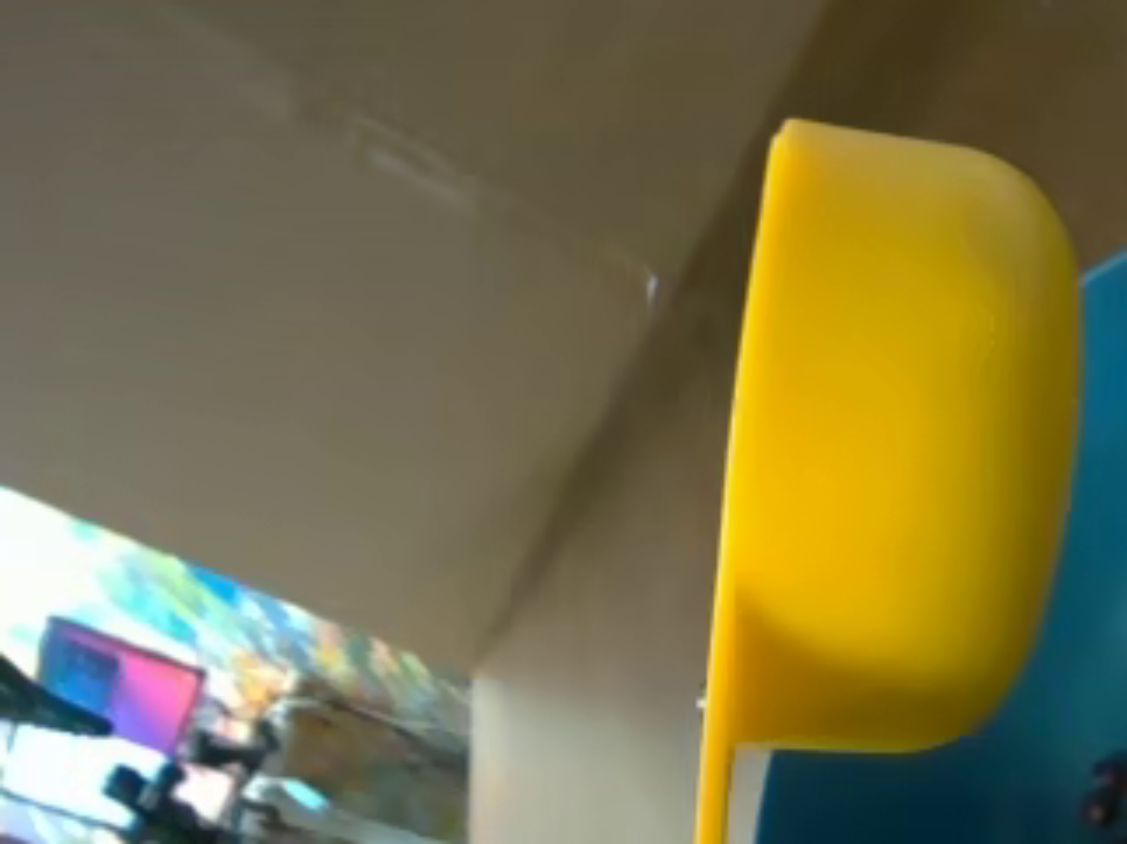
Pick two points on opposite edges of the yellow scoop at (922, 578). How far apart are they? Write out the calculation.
True size ≈ 3.0 cm
Opposite edges: (722, 554), (1045, 594)
Size in pixels = sqrt((1045 - 722)^2 + (594 - 554)^2) = 325 px
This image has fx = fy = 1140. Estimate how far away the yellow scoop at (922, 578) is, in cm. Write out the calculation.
Distance = focal length * true size / size in pixels = 1140 * 3.0 / 325 = 10.5 cm
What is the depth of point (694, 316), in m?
0.848
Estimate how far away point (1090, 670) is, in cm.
25.5
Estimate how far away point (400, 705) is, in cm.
297.0
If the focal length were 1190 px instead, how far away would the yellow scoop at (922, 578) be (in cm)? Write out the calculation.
Distance = focal length * true size / size in pixels = 1190 * 3.0 / 325 = 11.0 cm
